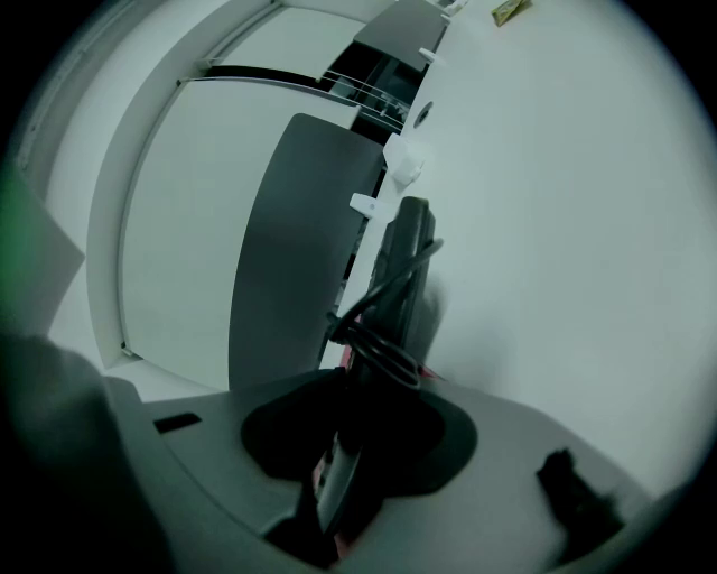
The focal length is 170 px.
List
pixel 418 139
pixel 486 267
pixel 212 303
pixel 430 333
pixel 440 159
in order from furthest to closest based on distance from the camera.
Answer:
pixel 212 303, pixel 418 139, pixel 440 159, pixel 430 333, pixel 486 267

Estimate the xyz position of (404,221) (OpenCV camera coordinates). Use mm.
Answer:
(25, -39, 94)

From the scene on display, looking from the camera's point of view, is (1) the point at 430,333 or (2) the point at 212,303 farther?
(2) the point at 212,303

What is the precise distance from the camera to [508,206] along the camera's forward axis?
88mm

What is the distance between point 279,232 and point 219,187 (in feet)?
1.20

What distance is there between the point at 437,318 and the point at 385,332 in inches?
2.43

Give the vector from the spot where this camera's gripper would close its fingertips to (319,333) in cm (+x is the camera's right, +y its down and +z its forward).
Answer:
(-9.9, 6.3, 30.8)

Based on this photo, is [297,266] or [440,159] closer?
[440,159]

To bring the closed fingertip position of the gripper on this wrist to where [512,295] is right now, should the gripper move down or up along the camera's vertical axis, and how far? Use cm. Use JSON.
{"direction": "up", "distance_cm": 4.9}

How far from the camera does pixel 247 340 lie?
0.36 metres

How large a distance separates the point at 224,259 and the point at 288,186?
357 mm

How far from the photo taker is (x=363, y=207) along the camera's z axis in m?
0.35

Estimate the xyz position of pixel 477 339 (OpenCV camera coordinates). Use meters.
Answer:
(0.073, 0.032, 0.092)

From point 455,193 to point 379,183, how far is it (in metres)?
0.27

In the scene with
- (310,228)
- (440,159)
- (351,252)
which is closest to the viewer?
(440,159)

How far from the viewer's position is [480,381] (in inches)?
3.20

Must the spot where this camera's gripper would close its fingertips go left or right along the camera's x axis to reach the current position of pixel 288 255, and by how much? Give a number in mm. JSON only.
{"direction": "left", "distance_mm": 150}

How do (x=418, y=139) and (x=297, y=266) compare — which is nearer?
(x=418, y=139)

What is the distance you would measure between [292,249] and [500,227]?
35.0cm

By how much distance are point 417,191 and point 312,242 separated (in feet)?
0.78

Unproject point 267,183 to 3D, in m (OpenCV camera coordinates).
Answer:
(-0.195, -0.216, 0.291)

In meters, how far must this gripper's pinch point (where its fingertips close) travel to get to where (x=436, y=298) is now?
0.09

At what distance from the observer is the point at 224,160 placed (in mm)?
386

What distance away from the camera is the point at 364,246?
0.35m

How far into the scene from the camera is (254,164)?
0.42 meters

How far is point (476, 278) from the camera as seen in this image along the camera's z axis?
0.342ft

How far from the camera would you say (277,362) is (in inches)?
15.82
